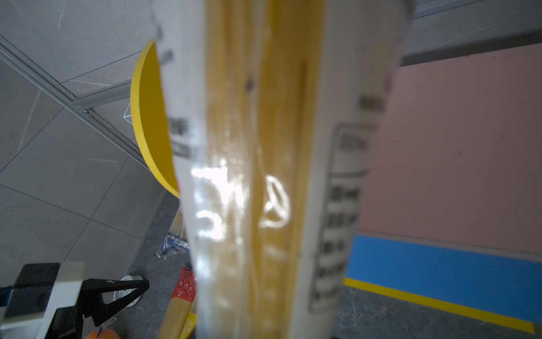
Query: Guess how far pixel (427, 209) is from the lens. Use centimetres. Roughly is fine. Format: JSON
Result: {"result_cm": 15}
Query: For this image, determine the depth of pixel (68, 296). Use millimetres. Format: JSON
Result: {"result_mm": 185}
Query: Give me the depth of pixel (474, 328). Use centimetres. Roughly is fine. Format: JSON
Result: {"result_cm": 37}
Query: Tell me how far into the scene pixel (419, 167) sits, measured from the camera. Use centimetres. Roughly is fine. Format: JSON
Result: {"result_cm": 17}
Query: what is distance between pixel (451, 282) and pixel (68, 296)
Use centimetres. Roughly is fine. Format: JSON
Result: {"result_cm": 52}
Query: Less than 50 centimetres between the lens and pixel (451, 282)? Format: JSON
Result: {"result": true}
